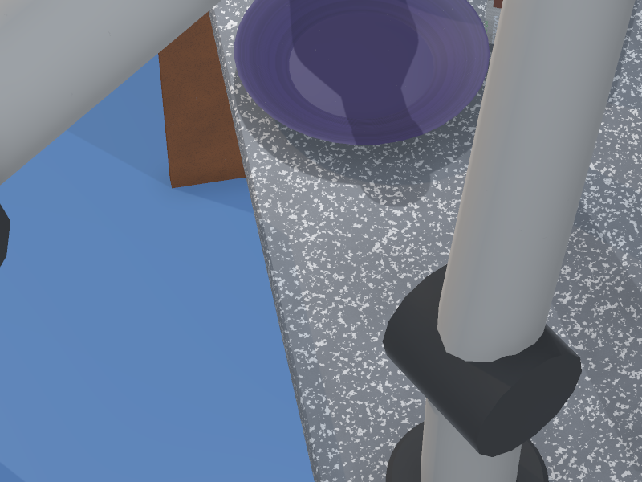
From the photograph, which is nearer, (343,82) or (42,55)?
(42,55)

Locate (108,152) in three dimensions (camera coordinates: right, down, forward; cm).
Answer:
(-29.0, -12.1, 267.4)

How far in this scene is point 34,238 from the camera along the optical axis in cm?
258.1

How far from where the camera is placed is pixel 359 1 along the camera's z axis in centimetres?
167.6

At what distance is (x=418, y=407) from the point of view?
4.690 feet

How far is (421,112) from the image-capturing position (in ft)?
5.230

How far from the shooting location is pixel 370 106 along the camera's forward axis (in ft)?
5.272

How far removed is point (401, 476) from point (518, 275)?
0.272 meters

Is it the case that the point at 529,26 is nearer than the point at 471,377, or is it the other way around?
the point at 529,26

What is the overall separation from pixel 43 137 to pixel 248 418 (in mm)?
1662

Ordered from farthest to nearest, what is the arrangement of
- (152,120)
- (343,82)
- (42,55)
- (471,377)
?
(152,120) > (343,82) > (471,377) > (42,55)

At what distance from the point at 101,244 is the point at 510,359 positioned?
4.756 feet

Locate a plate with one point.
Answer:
[362, 65]

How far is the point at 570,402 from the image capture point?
4.700ft

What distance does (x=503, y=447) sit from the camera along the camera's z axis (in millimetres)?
1231

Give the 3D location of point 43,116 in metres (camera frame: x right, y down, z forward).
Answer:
(-0.107, -0.048, 0.757)

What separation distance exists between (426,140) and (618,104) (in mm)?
164

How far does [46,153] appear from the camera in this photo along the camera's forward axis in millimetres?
2673
